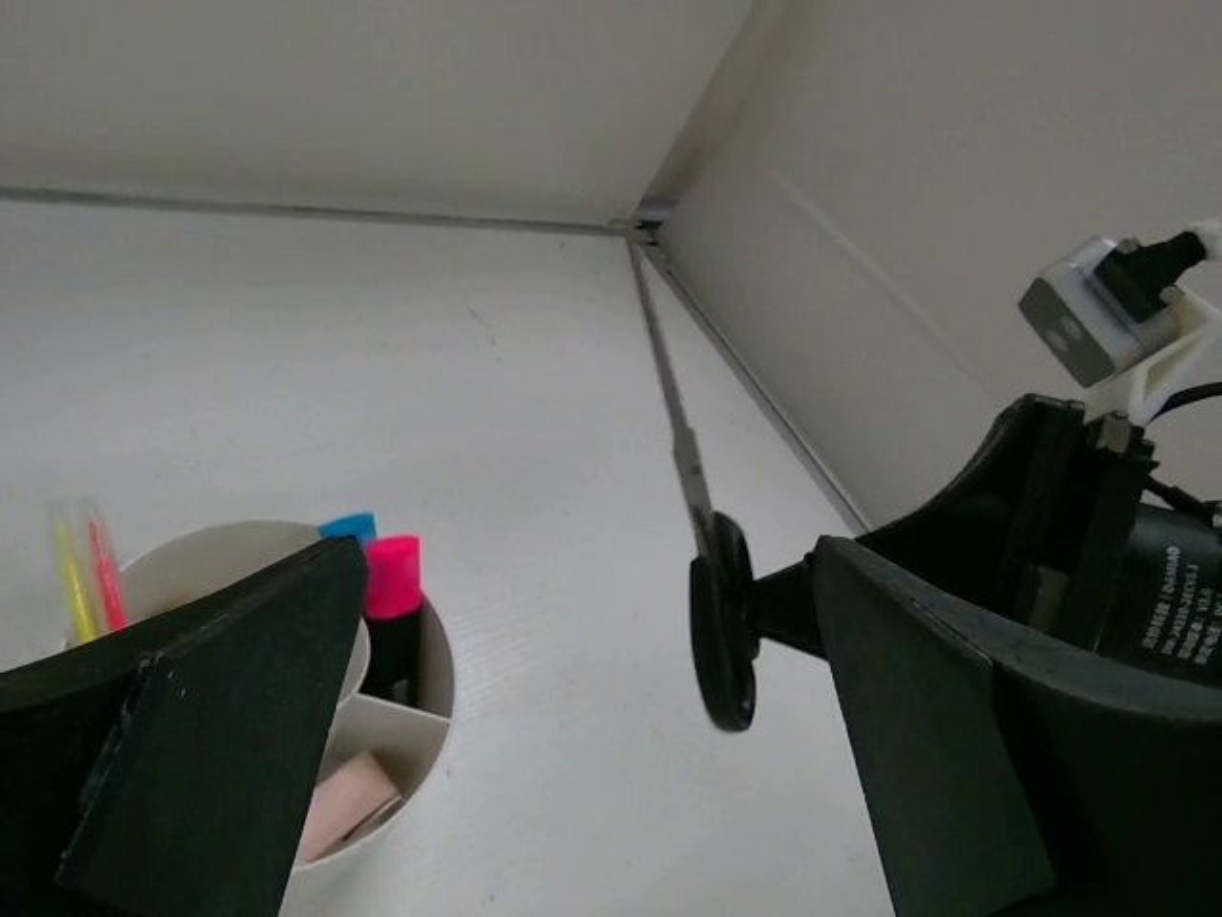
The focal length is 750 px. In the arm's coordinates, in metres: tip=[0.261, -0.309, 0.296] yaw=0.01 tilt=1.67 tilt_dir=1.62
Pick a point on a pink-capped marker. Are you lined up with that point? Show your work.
Pink-capped marker: pixel (392, 591)
Spot straight below the gripper: (368, 849)
Offset right in the picture ≈ -0.016 m (measured parallel to the ground, though from here the point appears right of the landing spot)
Offset up in the picture ≈ 0.100 m
Picture right, in the arm's axes = (cos(yaw), sin(yaw)) = (cos(0.01), sin(0.01)) = (1.000, 0.010)
Picture up, in the arm's axes = (-sin(yaw), cos(yaw)) = (-0.010, 1.000)
Move = offset right * picture right + offset up * picture up = -0.016 * (1.000, 0.010) + 0.100 * (-0.010, 1.000) = (-0.017, 0.100) m
Target = tip + move = (0.261, -0.309) + (-0.017, 0.100) = (0.244, -0.209) m
Length of the move = sqrt((-0.017)^2 + 0.100^2) = 0.101 m
Lined up (within 0.02 m)? 0.101 >= 0.02, so no
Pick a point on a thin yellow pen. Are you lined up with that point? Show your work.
Thin yellow pen: pixel (79, 583)
Spot straight below the gripper: (368, 849)
Offset right in the picture ≈ -0.122 m
Offset up in the picture ≈ 0.063 m
Picture right, in the arm's axes = (cos(yaw), sin(yaw)) = (cos(0.01), sin(0.01)) = (1.000, 0.010)
Picture up, in the arm's axes = (-sin(yaw), cos(yaw)) = (-0.010, 1.000)
Move = offset right * picture right + offset up * picture up = -0.122 * (1.000, 0.010) + 0.063 * (-0.010, 1.000) = (-0.123, 0.062) m
Target = tip + move = (0.261, -0.309) + (-0.123, 0.062) = (0.138, -0.247) m
Length of the move = sqrt((-0.123)^2 + 0.062^2) = 0.138 m
Lined up (within 0.02 m)? 0.138 >= 0.02, so no
